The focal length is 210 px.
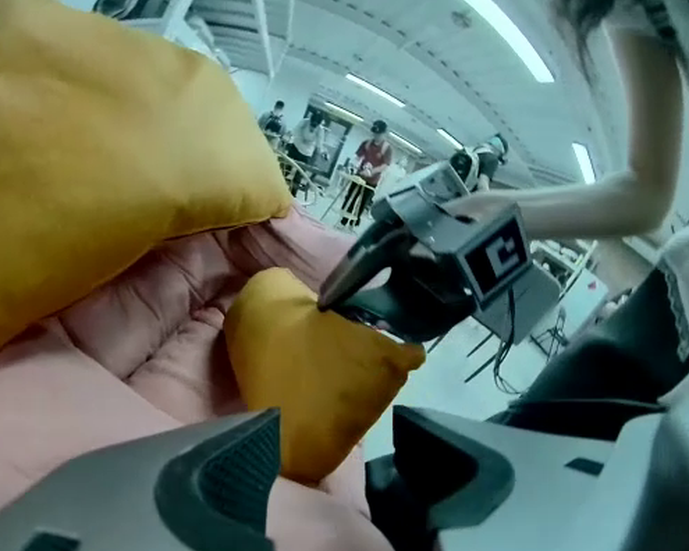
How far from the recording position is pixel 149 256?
0.970 ft

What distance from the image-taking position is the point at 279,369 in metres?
0.20

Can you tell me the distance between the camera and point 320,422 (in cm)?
16.6

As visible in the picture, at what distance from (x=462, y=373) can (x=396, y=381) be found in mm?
1541

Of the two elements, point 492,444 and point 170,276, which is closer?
point 492,444

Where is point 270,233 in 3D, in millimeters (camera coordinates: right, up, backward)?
(-159, 95, -444)

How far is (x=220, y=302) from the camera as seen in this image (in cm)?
40.6

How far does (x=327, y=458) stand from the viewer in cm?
16.3

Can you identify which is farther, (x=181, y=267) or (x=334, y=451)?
(x=181, y=267)

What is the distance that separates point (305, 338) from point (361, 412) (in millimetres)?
88

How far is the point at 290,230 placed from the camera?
1.486 feet

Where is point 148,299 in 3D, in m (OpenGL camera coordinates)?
(-0.318, -0.029, -0.263)

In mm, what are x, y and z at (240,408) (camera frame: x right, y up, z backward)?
(-146, -182, -236)

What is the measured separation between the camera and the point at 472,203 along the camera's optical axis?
5.93 inches

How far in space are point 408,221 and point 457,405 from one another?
4.513 feet

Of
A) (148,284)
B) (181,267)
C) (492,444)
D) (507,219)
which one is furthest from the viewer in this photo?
(181,267)

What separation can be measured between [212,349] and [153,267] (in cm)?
18.3

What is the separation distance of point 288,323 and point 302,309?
0.02m

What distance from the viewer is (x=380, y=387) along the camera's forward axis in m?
0.17

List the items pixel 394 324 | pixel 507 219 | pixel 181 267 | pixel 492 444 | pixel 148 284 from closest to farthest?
pixel 492 444 → pixel 507 219 → pixel 394 324 → pixel 148 284 → pixel 181 267

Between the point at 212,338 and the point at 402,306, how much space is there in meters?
0.33

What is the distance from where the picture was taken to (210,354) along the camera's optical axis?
11.41 inches

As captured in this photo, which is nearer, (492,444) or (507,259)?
(492,444)
